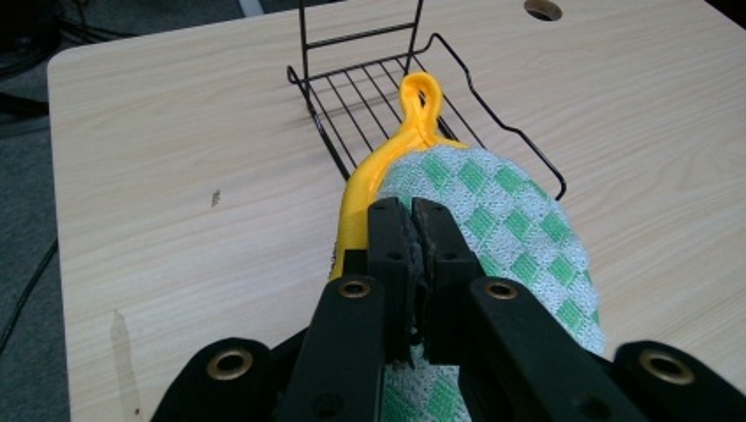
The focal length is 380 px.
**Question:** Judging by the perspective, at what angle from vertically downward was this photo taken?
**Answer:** 30°

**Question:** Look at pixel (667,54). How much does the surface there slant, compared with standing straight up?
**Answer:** 90°

